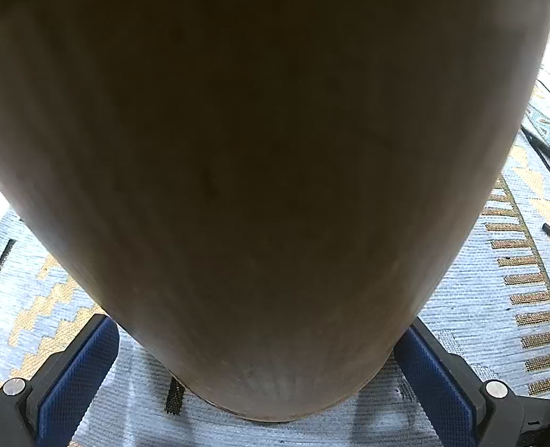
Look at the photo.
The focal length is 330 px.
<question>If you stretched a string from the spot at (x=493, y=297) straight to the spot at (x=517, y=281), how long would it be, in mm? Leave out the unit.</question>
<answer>17</answer>
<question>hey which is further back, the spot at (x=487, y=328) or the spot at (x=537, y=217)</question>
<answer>spot at (x=537, y=217)</answer>
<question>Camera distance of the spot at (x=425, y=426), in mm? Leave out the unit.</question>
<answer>89</answer>
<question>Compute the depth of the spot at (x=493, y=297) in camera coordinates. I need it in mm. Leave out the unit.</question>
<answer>122</answer>
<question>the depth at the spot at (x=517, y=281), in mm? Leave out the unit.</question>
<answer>123</answer>
